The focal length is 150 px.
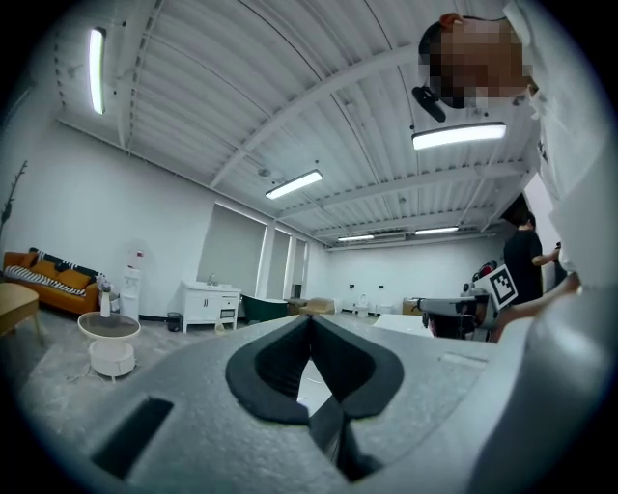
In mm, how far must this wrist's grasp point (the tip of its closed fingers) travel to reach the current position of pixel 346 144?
2229

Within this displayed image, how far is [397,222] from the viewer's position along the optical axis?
3677 millimetres

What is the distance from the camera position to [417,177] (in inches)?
80.84

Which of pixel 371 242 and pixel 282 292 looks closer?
pixel 282 292

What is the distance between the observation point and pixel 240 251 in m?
3.377

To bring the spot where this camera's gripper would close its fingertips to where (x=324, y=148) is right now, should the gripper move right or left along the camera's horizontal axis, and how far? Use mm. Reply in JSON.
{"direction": "right", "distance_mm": 215}

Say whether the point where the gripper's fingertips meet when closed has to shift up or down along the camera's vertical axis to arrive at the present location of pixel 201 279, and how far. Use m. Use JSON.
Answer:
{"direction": "down", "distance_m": 0.678}

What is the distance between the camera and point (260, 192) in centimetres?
312.1

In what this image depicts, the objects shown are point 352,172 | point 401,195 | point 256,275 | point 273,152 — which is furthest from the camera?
point 256,275

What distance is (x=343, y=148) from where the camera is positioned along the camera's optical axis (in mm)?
1823

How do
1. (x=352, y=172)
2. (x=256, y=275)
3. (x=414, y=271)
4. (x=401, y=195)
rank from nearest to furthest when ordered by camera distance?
(x=352, y=172) → (x=401, y=195) → (x=256, y=275) → (x=414, y=271)

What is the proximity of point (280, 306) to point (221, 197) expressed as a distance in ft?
9.536

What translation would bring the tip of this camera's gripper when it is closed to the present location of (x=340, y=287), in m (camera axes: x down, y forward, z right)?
(1.655, 5.400, 1.207)

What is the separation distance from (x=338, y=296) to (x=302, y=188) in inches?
170.17

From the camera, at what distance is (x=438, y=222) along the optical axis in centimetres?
306.0

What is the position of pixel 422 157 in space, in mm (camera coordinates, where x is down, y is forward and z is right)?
(-1294, 1690, 1704)

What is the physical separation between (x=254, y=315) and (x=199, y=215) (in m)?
2.376

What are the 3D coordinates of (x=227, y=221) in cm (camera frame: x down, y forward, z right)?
(-51.0, 311.3, -189.2)

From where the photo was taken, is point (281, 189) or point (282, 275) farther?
point (282, 275)

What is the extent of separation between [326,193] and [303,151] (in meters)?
1.145

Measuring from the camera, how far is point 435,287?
3.772 meters

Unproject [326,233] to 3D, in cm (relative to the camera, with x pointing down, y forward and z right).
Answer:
(-35.4, 491.1, 59.7)

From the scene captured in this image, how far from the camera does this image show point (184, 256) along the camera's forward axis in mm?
2277

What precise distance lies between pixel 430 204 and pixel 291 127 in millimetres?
3326

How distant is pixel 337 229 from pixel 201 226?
3.787 meters

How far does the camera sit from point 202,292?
207.2 centimetres
